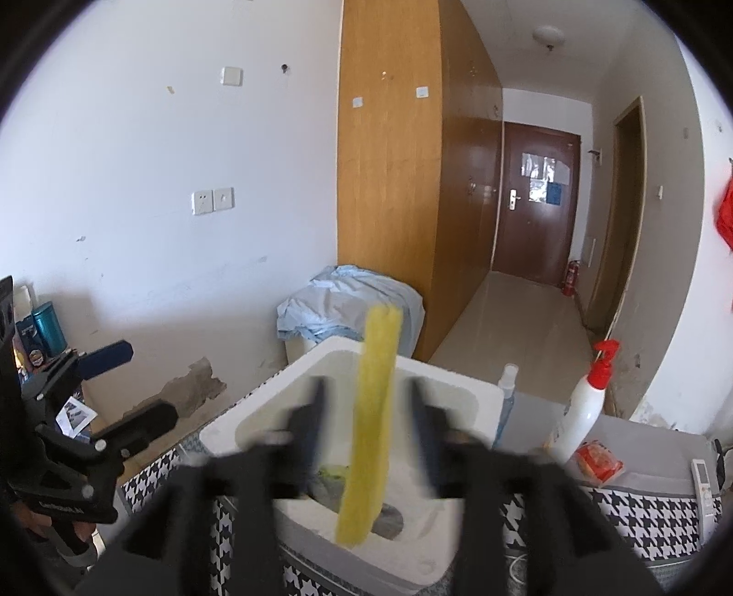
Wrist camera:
How far away from the viewer does the point at <258, 416> sit? (in meters) Tell me briefly. -> That's 0.19 m.
What distance separates the point at <253, 174> from the camera? (in meters) Tell me briefly. -> Approximately 1.00 m.
If you measured straight from the point at <520, 270> to the point at <350, 532> with a ruler, what would you get? (in meters) Tell me briefly. -> The distance is about 3.85 m.
Could you work out the distance between the point at <468, 270> and the point at <541, 122>? (in meters) Tell me briefly. -> They're about 2.42 m apart.
How far from the camera would you say the point at <325, 247> is? (in meters) Tell me briefly. -> The depth is 1.52 m.
Compare the depth of the point at <350, 532> and the point at <520, 270>. Which is farther? Tell me briefly. -> I'd go with the point at <520, 270>.
